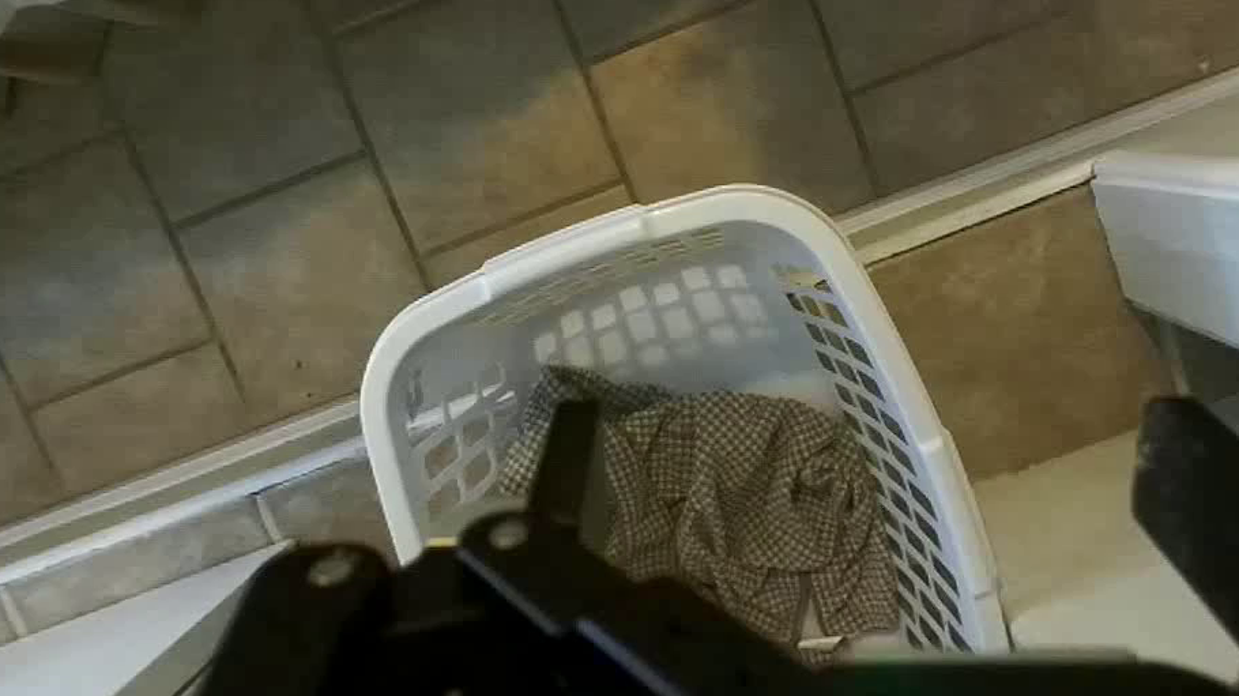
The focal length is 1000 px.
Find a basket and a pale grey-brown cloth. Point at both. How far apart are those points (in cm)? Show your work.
Basket: pixel (701, 293), depth ~ 90.5 cm
Pale grey-brown cloth: pixel (744, 514), depth ~ 92.6 cm
Difference in the image plane ~ 20.8 cm
Depth difference = 92.6 - 90.5 = 2.1 cm
Straight-line distance = sqrt(difference in the image plane**2 + depth difference**2) = sqrt(20.8**2 + 2.1**2) = 20.9 cm
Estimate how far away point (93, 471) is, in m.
1.15
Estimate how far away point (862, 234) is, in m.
1.00
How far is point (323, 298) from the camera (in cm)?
109.8
